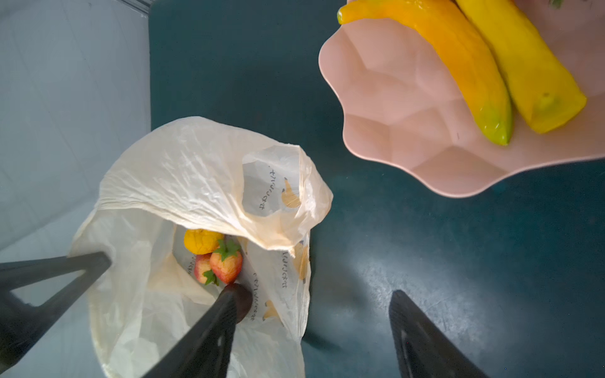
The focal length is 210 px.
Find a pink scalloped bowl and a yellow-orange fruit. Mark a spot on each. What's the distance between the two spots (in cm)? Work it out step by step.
Pink scalloped bowl: at (409, 131), depth ≈ 21.3 cm
Yellow-orange fruit: at (202, 240), depth ≈ 37.8 cm
Gap across the image ≈ 32.5 cm
Depth gap = 37.8 - 21.3 = 16.5 cm
Distance = sqrt(gap across the image^2 + depth gap^2) = sqrt(32.5^2 + 16.5^2) = 36.4 cm
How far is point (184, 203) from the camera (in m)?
0.166
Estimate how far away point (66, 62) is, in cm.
46.1
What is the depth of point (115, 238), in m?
0.198
